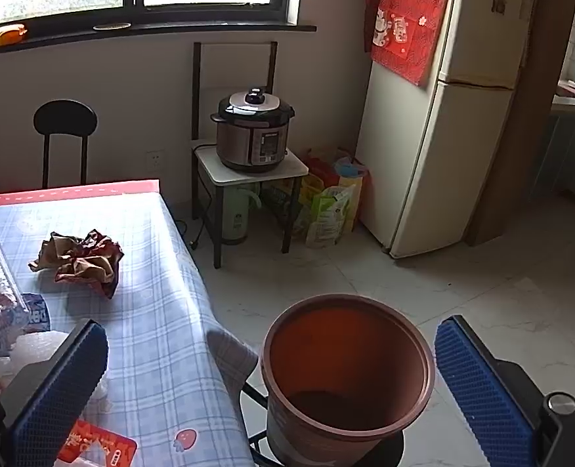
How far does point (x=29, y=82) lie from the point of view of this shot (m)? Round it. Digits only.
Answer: 1.2
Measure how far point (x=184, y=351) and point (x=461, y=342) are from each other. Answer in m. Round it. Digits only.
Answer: 0.4
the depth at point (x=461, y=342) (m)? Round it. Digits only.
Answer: 0.1
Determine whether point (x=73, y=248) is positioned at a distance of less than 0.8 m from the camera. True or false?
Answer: true
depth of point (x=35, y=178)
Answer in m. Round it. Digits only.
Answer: 1.4
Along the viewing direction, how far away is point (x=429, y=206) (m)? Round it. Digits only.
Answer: 1.7
